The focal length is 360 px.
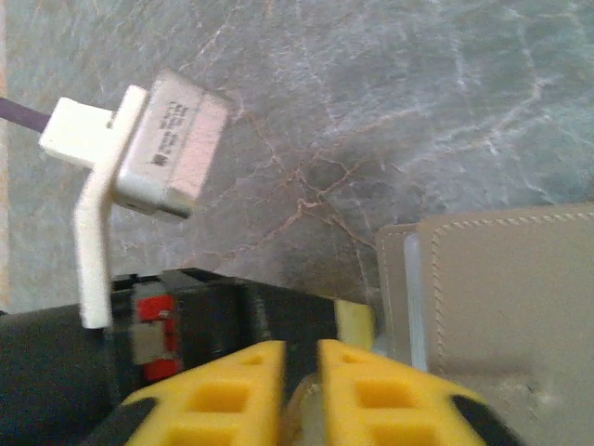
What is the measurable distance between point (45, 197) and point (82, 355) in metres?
0.350

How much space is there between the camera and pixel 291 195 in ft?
0.603

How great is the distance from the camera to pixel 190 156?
0.351 feet

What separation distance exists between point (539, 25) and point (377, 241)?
9.5 cm

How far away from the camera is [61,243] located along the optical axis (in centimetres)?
35.0

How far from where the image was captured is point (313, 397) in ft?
0.389

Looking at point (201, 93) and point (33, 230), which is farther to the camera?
point (33, 230)

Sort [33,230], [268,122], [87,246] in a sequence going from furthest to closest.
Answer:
[33,230]
[268,122]
[87,246]

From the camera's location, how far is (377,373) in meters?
0.072

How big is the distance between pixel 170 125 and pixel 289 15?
0.112 metres

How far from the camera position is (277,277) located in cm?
19.0

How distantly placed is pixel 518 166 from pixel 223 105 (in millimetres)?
102

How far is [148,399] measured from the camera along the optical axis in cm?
6.4

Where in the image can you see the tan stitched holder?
(506, 297)

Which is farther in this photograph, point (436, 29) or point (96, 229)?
point (436, 29)

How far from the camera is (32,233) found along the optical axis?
396 mm

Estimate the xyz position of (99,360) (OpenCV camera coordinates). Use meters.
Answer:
(-0.053, 0.037, 0.095)

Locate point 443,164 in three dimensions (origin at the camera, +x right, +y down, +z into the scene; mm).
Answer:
(55, -21, 140)
